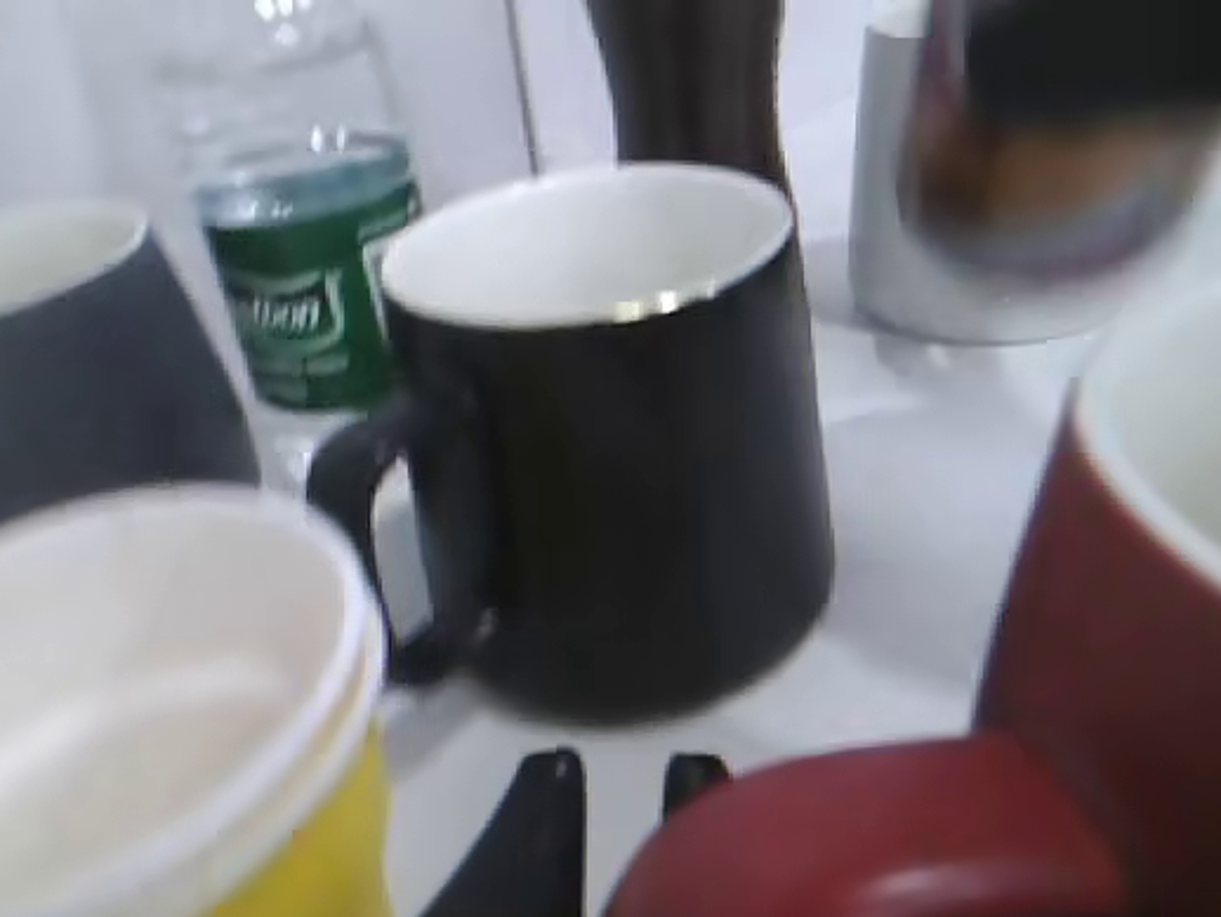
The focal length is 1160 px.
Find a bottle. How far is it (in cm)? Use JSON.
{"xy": [272, 88], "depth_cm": 27.6}
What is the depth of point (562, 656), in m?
0.221
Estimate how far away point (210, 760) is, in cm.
16.5
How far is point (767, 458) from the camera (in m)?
0.214
